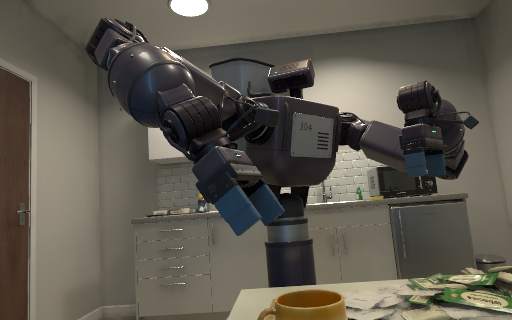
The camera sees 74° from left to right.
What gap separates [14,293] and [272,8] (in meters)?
2.873

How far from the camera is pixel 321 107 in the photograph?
1107 millimetres

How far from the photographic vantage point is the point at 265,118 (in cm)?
44.8

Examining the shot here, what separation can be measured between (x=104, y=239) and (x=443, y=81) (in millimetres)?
3640

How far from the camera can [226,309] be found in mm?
2628

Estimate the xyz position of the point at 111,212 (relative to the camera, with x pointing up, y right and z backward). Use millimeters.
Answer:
(-520, -1431, -3388)

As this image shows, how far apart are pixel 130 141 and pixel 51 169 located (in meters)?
0.857

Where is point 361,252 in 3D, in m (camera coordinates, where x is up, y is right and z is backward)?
(-0.704, 0.803, -2.606)

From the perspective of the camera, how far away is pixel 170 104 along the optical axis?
1.695 feet

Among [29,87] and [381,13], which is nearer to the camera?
[29,87]

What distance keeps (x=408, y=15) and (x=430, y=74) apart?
1.964ft

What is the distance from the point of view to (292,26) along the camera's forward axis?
3.264 metres

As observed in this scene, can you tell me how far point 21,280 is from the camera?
2.333 m

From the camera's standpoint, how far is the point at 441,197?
2.574m

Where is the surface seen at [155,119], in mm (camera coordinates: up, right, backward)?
(65, -161, -548)

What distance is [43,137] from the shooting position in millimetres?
2676

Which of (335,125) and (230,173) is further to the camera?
(335,125)

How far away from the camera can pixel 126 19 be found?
2931 mm

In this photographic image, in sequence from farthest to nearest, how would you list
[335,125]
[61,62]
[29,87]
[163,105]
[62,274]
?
1. [61,62]
2. [62,274]
3. [29,87]
4. [335,125]
5. [163,105]

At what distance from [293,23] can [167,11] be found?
114.7 centimetres

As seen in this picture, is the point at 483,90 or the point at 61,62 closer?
the point at 61,62

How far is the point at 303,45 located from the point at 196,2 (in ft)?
3.928

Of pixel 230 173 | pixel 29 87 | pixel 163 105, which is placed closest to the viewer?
pixel 230 173
